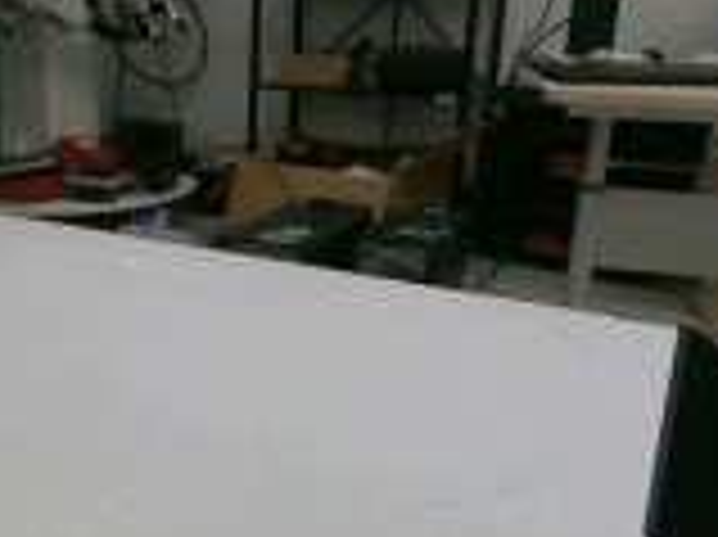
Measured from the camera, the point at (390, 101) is 3.22 metres away.
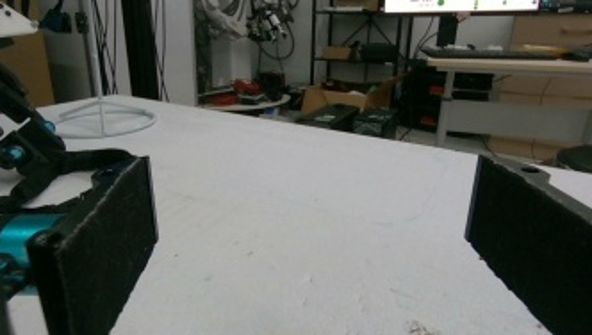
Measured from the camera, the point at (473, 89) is 2.45 metres away.
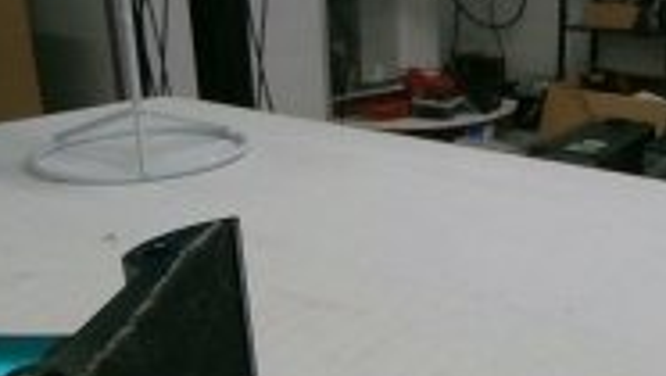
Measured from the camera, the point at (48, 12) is 2.38 metres away.
